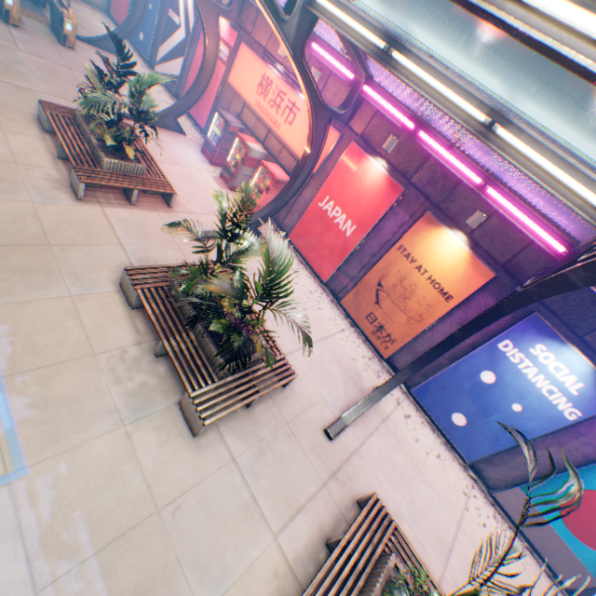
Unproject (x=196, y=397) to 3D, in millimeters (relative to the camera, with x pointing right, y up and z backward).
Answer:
(-2037, -1999, -6008)

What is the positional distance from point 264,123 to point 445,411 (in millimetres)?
12981

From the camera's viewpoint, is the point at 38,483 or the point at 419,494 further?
the point at 419,494

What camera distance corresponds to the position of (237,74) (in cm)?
1285

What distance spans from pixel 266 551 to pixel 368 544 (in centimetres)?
191

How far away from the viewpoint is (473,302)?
8570mm

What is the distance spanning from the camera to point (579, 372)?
7.21 m

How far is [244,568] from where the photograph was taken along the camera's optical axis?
4.82m

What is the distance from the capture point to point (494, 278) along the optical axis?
8.16 m

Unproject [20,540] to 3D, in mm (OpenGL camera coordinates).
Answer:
(-3547, -3096, -3803)

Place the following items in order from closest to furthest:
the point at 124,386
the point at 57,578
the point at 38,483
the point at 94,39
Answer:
the point at 57,578 → the point at 38,483 → the point at 124,386 → the point at 94,39

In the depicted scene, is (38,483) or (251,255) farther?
(251,255)

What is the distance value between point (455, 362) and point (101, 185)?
11.3m

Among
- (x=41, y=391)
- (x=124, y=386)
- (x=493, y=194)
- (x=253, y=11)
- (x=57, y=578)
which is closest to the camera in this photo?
(x=57, y=578)

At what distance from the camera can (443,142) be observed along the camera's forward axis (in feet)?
24.8

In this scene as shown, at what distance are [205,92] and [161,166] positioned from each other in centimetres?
458

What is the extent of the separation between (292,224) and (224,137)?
4.91 meters

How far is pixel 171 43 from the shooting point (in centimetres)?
1574

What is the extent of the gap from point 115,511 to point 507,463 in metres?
9.83

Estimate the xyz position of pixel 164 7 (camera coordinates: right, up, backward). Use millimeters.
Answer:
(-7154, 15529, -15953)

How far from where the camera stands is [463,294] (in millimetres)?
8586

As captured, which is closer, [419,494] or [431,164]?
[419,494]

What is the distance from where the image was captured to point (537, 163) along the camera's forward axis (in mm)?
4203
